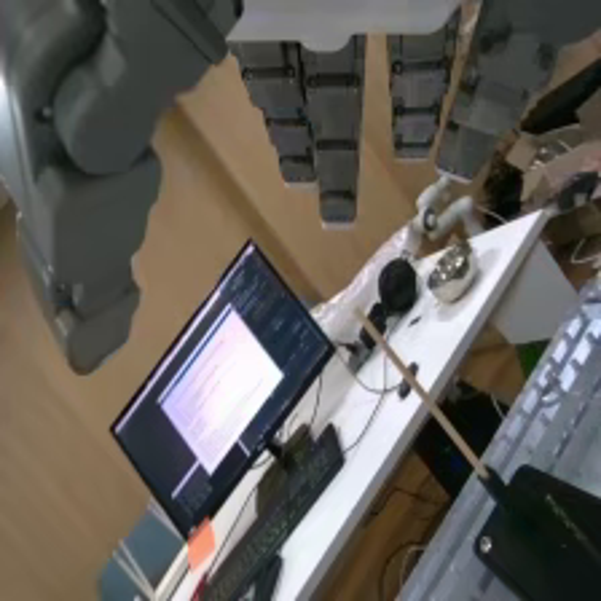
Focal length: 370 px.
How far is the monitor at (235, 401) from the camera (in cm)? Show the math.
Actual span ≈ 32.5 cm
Opposite edges: (169, 352), (274, 430)
Apparent span = √((274 − 169)² + (430 − 352)²) = 131 px
Depth = focal length × actual span / apparent span = 370 × 32.5 / 131 = 91.8 cm
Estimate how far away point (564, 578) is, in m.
0.23
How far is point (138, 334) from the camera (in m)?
2.56
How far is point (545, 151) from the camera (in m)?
2.29
